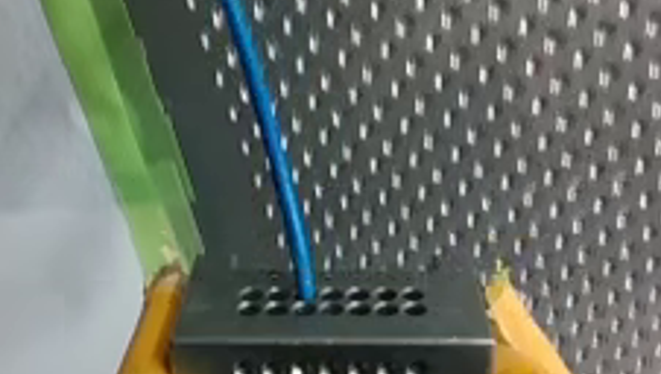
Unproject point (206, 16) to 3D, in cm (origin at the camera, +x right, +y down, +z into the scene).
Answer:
(-5.6, -7.7, 39.5)

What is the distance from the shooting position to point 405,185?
0.433m

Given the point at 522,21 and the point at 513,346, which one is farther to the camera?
the point at 522,21

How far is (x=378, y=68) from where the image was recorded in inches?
15.78

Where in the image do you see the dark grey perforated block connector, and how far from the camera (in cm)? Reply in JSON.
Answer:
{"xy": [334, 331], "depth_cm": 11.3}

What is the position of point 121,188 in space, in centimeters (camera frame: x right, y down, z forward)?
(-11.0, 0.1, 46.1)

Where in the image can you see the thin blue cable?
(276, 165)

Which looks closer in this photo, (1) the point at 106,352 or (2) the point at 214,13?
(2) the point at 214,13

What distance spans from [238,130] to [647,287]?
0.719 feet

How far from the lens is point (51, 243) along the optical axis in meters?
0.499

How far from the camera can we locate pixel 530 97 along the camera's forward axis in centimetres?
39.5

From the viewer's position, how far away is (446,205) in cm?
43.9

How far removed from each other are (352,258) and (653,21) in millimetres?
188

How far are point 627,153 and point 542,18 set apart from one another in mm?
79

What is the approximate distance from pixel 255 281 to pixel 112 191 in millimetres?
355

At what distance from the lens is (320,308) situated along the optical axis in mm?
118

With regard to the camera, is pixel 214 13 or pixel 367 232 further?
pixel 367 232

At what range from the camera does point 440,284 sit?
4.87 inches

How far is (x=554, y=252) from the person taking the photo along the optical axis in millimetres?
443
